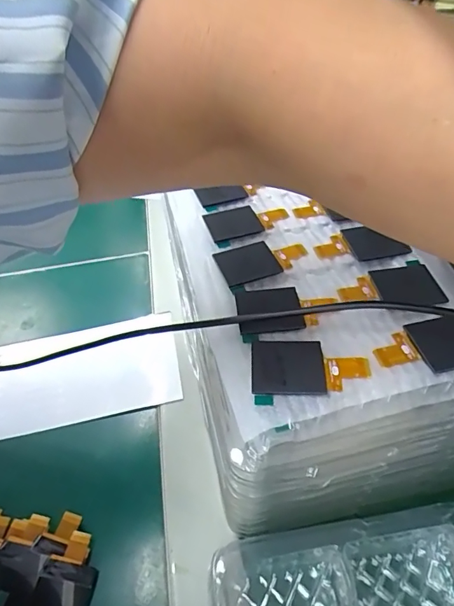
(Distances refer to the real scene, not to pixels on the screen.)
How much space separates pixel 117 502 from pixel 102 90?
1.044 ft

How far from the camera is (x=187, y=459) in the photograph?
269mm

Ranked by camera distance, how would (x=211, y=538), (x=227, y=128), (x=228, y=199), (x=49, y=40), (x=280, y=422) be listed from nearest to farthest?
(x=49, y=40) → (x=227, y=128) → (x=280, y=422) → (x=211, y=538) → (x=228, y=199)

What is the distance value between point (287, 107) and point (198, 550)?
0.22 meters

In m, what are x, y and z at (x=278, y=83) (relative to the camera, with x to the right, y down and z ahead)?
(0.015, -0.066, 0.130)

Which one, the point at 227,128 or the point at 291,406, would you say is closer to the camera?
the point at 227,128

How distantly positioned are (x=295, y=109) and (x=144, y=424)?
309 millimetres

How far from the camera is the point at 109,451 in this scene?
366 mm

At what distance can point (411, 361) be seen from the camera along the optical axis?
0.19 metres

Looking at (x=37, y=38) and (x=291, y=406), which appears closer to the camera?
(x=37, y=38)

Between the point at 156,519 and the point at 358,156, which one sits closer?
the point at 358,156

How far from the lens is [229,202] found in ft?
0.93

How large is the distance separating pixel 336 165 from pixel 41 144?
3.44 inches

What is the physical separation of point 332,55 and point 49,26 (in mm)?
78

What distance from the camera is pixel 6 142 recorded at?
12.2 centimetres

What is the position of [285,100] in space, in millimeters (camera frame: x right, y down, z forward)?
(18, -62, 132)

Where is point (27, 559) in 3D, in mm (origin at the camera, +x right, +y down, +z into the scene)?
(-107, 138, 231)

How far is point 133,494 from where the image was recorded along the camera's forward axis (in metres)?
0.35

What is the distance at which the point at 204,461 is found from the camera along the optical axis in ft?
0.87

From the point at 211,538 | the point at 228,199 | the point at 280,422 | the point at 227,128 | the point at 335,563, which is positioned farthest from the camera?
the point at 228,199

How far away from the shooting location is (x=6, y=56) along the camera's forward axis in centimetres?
11.4

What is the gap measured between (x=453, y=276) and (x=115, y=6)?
0.20 m

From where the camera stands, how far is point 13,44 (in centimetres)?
11.4
